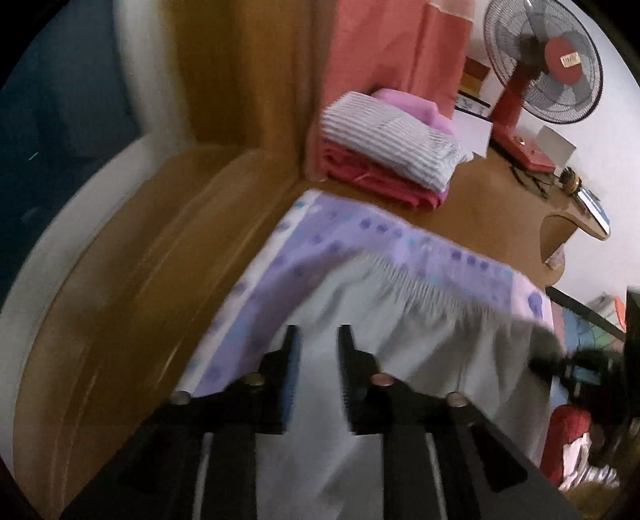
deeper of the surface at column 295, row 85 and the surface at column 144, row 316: surface at column 295, row 85
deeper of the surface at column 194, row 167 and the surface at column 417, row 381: surface at column 194, row 167
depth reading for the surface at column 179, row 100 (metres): 0.188
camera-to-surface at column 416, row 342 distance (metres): 0.202
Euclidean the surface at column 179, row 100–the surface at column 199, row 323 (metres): 0.234
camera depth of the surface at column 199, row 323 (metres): 0.203
